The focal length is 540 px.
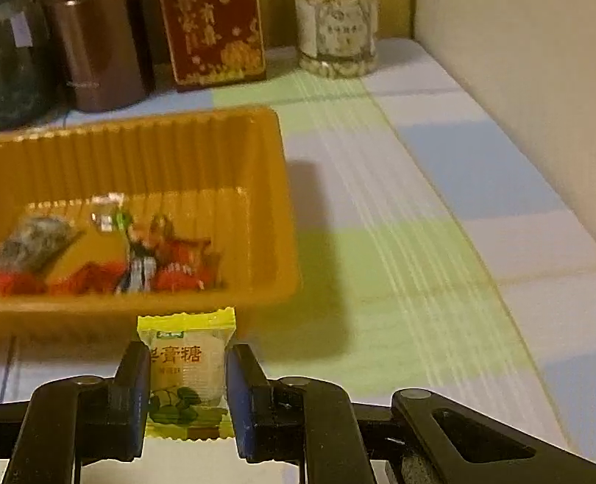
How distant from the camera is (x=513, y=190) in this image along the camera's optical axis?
46.9cm

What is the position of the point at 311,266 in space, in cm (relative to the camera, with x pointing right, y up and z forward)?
(1.0, -1.8, 40.3)

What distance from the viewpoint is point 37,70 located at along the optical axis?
54.4 cm

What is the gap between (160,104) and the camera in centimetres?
58.9

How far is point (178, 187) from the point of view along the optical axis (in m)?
0.46

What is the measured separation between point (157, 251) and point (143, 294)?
0.09 metres

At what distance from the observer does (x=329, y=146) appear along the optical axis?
1.711 feet

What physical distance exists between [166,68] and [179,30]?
3.52 inches

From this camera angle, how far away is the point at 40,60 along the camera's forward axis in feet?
1.78

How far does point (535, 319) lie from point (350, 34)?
1.241ft

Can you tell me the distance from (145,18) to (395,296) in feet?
1.45

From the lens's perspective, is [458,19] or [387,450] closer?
[387,450]

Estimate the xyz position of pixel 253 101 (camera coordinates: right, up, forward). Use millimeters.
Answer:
(-46, 153, 588)

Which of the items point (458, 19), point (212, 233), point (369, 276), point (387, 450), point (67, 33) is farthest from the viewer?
point (458, 19)

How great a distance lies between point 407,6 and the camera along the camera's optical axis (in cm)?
69.3

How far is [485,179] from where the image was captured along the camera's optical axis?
48.1cm

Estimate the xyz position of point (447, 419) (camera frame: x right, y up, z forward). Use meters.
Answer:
(0.026, -0.029, 0.086)

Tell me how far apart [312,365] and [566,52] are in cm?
33.8

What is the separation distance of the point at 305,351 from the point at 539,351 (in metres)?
0.16

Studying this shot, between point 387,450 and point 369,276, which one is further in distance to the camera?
point 369,276

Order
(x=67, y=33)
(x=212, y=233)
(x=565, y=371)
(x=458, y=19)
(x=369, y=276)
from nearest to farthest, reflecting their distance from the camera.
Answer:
(x=565, y=371)
(x=369, y=276)
(x=212, y=233)
(x=67, y=33)
(x=458, y=19)

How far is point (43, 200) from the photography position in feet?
1.50

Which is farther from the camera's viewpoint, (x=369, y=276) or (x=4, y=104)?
(x=4, y=104)
